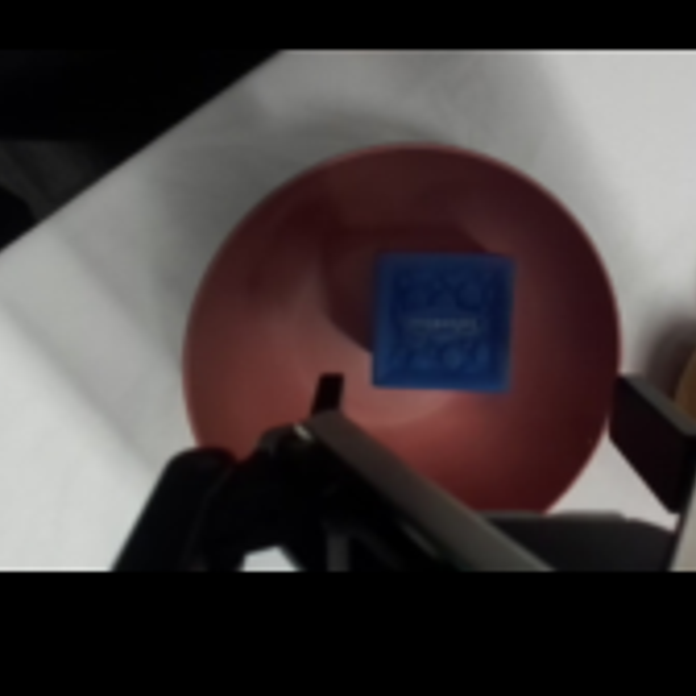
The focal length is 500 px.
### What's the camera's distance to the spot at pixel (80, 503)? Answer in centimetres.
The spot at pixel (80, 503) sits about 25.8 centimetres away.

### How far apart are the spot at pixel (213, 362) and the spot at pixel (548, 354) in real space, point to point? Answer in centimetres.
Somewhere around 14.6 centimetres.

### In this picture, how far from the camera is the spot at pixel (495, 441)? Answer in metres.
I'd say 0.238 metres.

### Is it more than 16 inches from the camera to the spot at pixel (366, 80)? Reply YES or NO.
NO.

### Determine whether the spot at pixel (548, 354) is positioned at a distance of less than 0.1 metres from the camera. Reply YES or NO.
NO.

